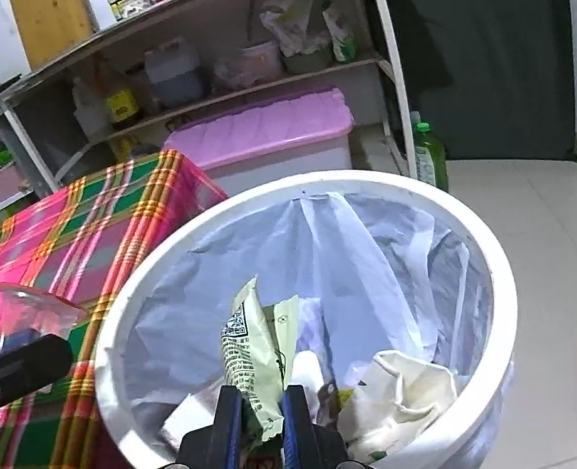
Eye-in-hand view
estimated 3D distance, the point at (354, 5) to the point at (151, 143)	834 millimetres
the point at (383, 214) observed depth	278 millimetres
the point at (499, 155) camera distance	1151 millimetres
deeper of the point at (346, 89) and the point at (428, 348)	The point at (346, 89)
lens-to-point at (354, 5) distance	1037 millimetres
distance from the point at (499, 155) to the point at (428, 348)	1120 millimetres
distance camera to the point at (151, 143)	1303 millimetres
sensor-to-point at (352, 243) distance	299 millimetres
